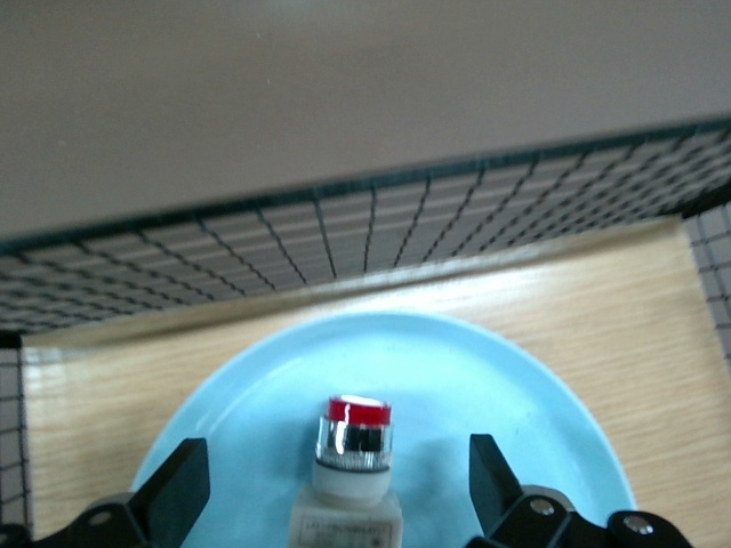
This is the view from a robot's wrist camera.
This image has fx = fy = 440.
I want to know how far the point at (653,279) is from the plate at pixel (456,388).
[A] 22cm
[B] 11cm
B
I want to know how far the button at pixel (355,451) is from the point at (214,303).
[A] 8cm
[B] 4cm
A
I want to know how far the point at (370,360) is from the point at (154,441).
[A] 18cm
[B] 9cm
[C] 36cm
B
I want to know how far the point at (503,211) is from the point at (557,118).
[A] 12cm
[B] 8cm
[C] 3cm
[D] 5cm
A
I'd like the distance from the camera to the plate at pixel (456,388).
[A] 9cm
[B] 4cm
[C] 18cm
C
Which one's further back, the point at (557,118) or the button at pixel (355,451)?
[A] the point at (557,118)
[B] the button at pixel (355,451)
A
